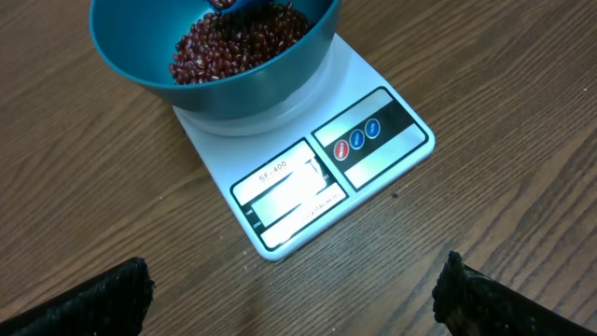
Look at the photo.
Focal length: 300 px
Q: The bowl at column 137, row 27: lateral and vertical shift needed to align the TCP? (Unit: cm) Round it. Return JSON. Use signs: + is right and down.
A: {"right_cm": -12, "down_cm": -7}
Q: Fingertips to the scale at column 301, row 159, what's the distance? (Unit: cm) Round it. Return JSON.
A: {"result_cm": 13}
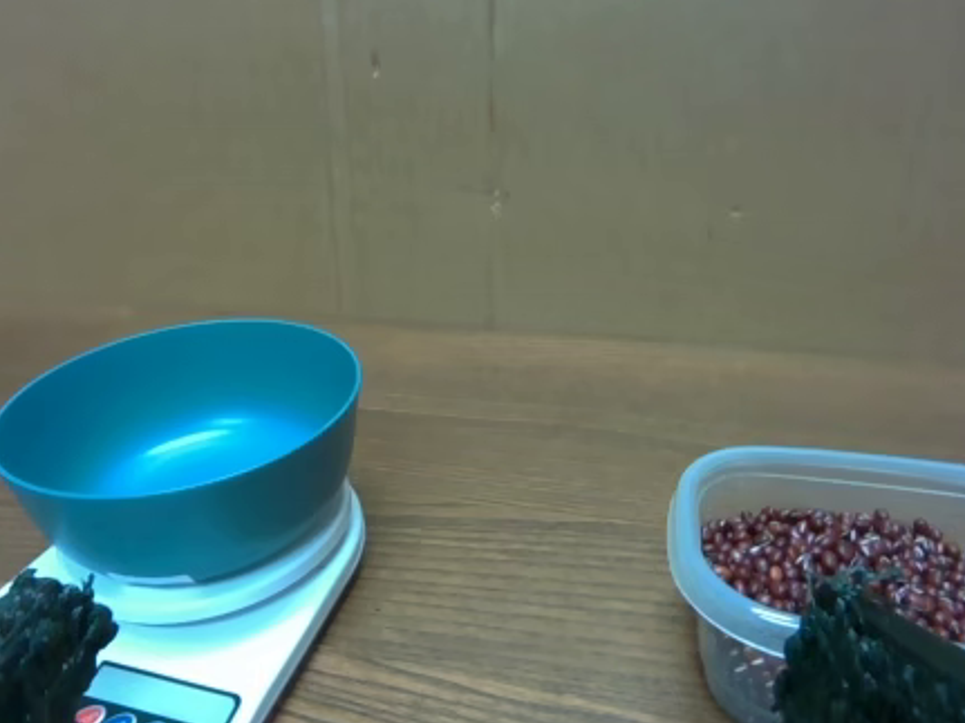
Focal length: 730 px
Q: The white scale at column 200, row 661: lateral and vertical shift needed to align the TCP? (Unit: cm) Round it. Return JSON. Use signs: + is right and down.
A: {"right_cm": -10, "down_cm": 17}
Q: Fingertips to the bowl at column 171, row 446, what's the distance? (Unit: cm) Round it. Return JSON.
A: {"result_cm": 35}
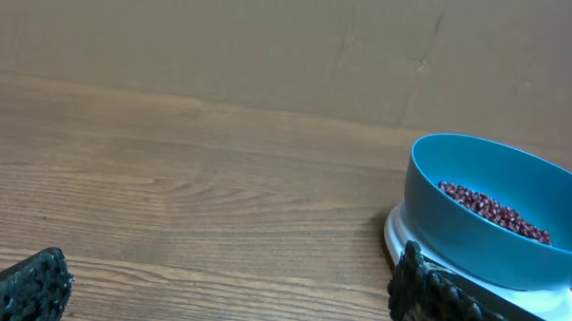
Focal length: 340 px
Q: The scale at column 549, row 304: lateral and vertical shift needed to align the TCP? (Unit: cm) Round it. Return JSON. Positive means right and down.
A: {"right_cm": 25, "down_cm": 16}
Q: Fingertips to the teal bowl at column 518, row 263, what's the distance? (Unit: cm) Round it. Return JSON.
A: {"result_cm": 26}
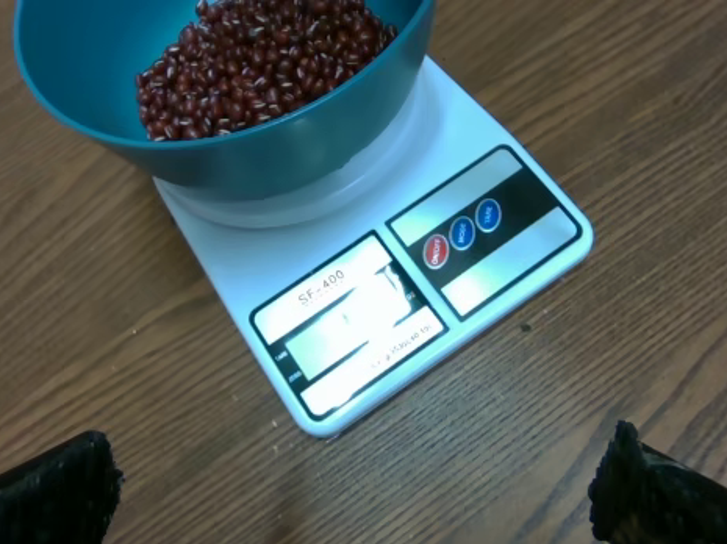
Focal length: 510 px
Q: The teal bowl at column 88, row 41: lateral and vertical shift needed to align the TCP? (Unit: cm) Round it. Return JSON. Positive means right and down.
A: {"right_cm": -12, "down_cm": -7}
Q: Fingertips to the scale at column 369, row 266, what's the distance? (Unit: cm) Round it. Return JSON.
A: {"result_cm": 13}
